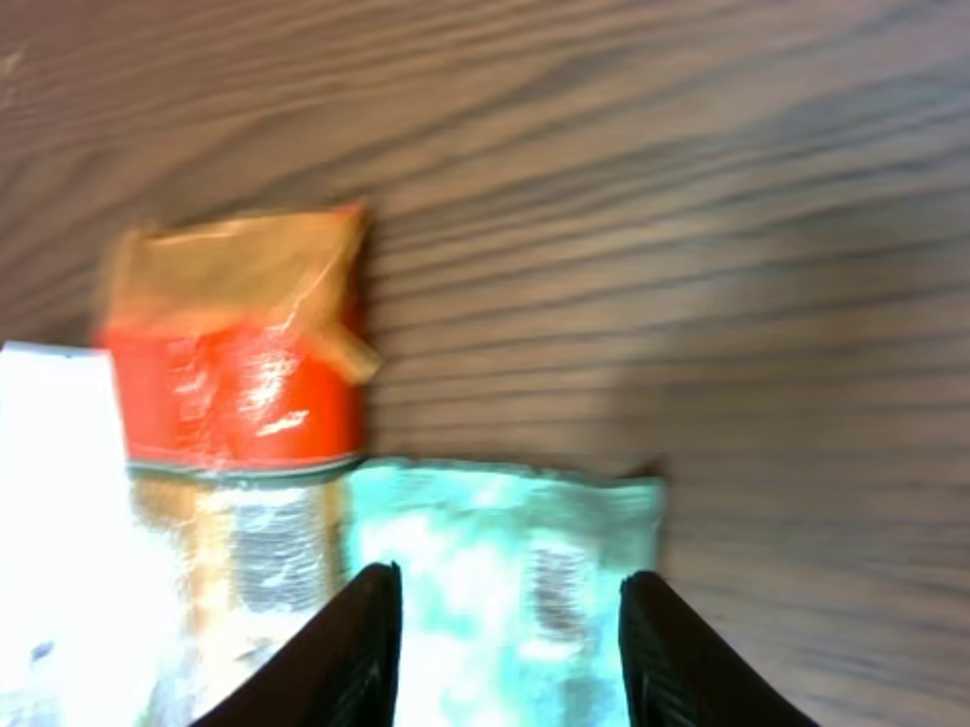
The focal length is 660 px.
What is the current distance between the fingertips and the teal packet? Answer in m.
=> 0.076 m
